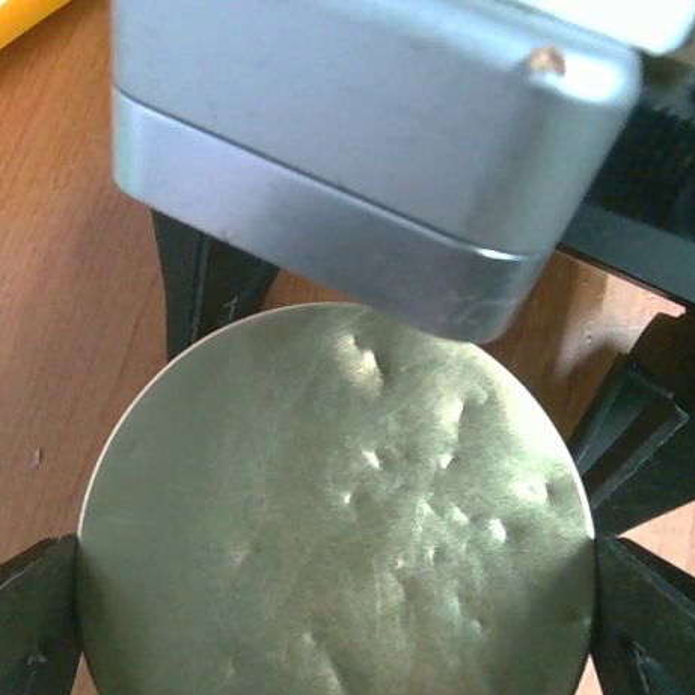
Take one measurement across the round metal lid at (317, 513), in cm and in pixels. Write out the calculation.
Actual size ~ 7.9 cm
Edge pixels: (83, 513), (588, 513)
Size in pixels = 588 - 83 = 505 px
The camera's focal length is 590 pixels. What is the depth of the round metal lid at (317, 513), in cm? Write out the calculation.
Distance = focal length * actual size / size in pixels = 590 * 7.9 / 505 = 9.2 cm
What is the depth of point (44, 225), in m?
0.177
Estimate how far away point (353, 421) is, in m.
0.095
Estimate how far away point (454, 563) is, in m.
0.089
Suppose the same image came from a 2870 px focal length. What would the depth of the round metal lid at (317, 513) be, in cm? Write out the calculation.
Distance = focal length * actual size / size in pixels = 2870 * 7.9 / 505 = 44.9 cm
